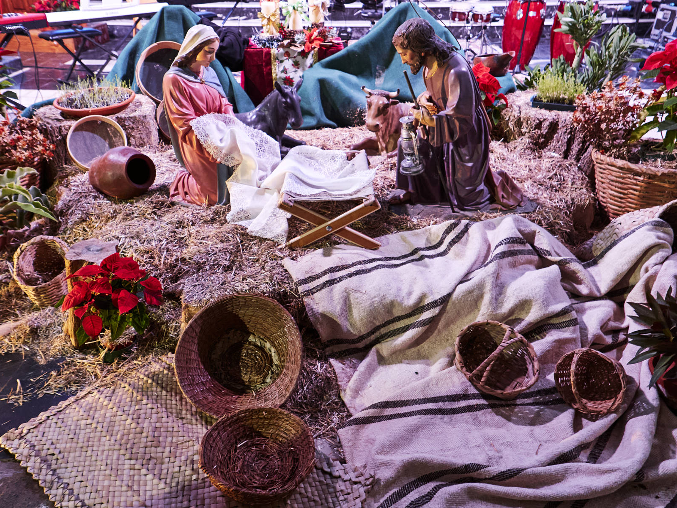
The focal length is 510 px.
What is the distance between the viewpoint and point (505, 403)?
2.71 m

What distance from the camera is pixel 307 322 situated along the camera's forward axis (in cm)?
316

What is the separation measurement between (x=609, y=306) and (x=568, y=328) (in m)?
0.40

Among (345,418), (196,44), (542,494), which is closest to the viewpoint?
(542,494)

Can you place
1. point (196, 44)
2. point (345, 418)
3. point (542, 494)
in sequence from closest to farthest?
point (542, 494) < point (345, 418) < point (196, 44)

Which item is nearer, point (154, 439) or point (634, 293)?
point (154, 439)

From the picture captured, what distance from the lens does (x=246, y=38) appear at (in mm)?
5812

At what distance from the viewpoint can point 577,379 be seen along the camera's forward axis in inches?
107

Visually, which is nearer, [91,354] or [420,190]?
[91,354]

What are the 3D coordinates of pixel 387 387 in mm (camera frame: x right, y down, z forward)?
(268, 738, 2831)

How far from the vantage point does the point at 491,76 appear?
4.67m

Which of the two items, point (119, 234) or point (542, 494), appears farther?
point (119, 234)

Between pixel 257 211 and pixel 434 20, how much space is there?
390cm

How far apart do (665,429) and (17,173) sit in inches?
174

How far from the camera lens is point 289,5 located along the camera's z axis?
18.5 ft

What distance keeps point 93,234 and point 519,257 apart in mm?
2970

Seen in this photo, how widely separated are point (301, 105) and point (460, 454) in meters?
4.37

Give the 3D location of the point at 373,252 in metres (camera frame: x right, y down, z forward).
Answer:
(0.23, -0.01, 3.36)

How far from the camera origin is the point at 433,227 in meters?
3.57

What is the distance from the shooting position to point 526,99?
5.19 meters

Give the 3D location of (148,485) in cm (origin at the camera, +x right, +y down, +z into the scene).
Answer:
(-86, 105, 227)

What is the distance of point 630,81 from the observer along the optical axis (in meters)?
7.74

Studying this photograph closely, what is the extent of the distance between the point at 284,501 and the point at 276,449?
0.22m
